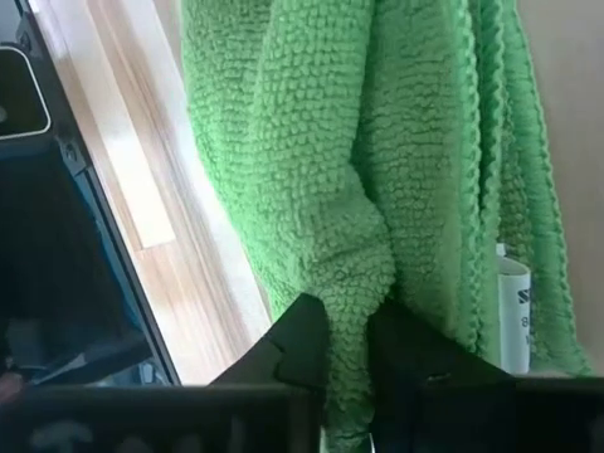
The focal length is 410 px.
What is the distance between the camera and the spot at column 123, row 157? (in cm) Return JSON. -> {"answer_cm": 18.3}
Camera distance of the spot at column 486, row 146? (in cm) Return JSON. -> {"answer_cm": 7.9}
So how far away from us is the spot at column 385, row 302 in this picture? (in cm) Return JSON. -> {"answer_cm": 9.0}
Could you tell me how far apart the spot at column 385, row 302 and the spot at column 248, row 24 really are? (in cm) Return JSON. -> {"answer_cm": 7.1}
